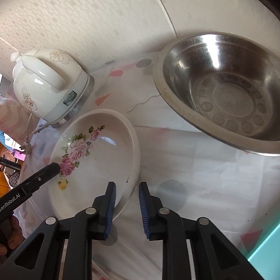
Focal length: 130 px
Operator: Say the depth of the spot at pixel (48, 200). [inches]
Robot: 6.8 in
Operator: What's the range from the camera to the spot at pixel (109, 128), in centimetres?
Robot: 16.8 cm
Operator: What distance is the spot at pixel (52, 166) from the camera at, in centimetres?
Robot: 15.6 cm
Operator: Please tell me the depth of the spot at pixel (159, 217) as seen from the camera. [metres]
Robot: 0.069 m
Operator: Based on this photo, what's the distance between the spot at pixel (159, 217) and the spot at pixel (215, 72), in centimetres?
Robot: 18.1 cm
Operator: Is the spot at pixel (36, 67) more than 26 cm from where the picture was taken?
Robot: no
